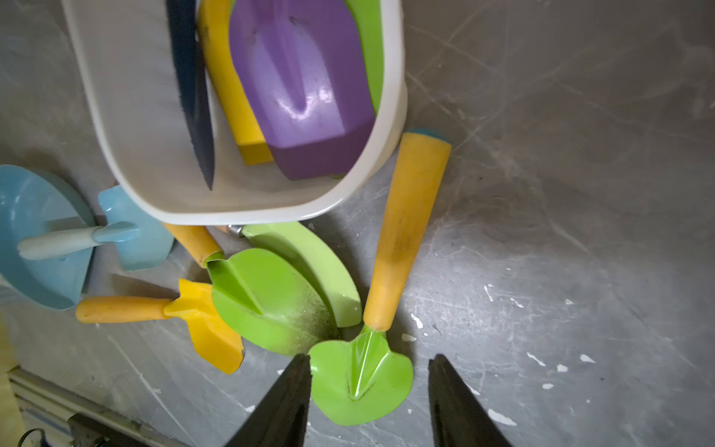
> Would a stick that only spans the distance from the camera to the leaf-bladed green shovel located at 402,231 be long enough to touch the yellow shovel located at 202,320 from the camera?
No
> If grasping right here misses the yellow shovel located at 202,320, should the retry be further to the right or left in the camera view?
Left
> Would shifting the yellow shovel located at 202,320 to the left, in the camera's view, reduce its clearance from the leaf-bladed green shovel located at 402,231?
No
> Calling sorted(objects, key=lambda o: o.y) on pixel coordinates with y pointing down, which is first, the leaf-bladed green shovel located at 402,231 or the yellow shovel located at 202,320?
The leaf-bladed green shovel
> If the only one of the yellow shovel located at 202,320 and the leaf-bladed green shovel located at 402,231 left unmoved is the one nearest the lens, is the leaf-bladed green shovel located at 402,231 left unmoved?
Yes
